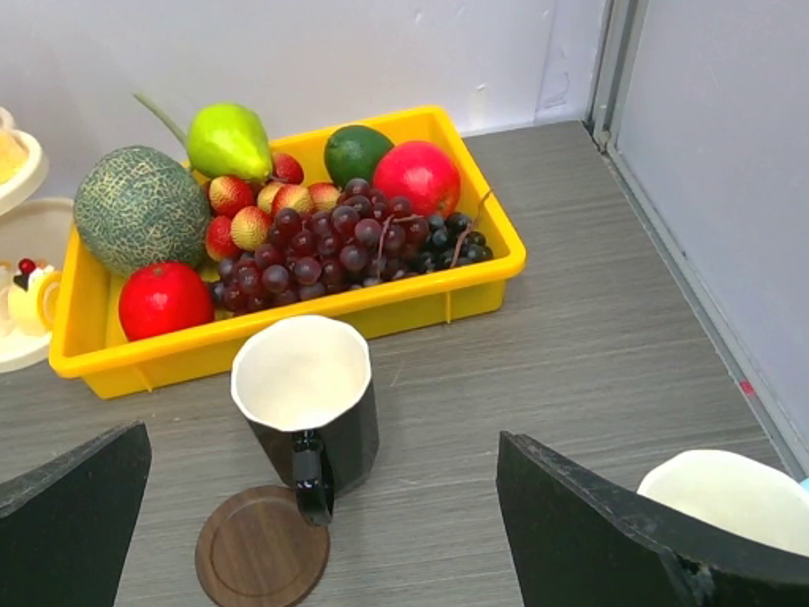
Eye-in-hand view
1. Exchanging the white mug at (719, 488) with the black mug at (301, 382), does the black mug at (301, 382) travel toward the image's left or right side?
Right
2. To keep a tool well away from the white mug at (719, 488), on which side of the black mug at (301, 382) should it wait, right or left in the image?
Left
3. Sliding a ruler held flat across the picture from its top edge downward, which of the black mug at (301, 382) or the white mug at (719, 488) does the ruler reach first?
The black mug
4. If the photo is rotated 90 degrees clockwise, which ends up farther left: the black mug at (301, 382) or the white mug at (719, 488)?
The white mug
